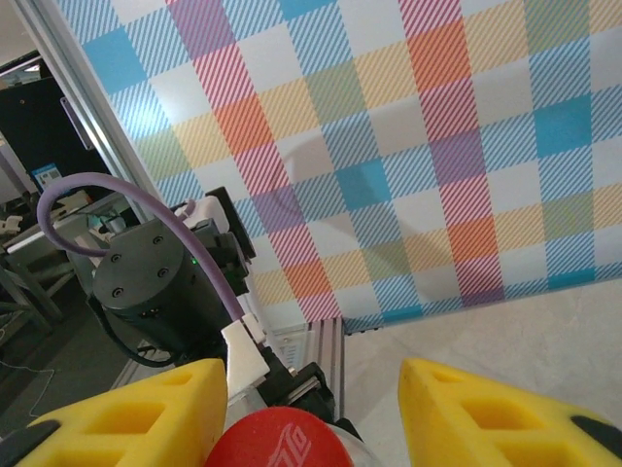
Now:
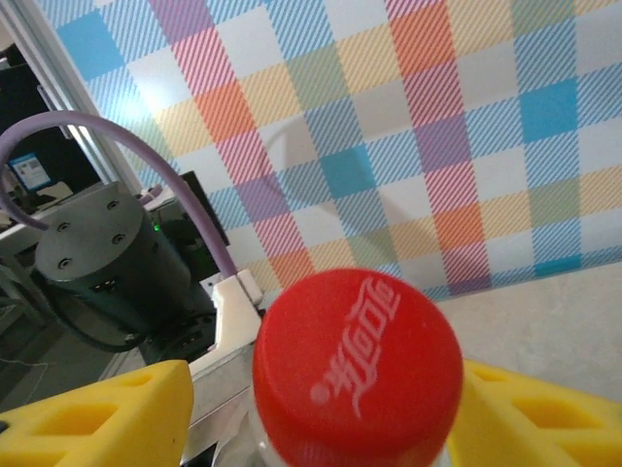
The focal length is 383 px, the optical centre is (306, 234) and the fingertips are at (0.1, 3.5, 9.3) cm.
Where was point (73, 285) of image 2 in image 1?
[125, 312]
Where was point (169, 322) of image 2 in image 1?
[202, 341]
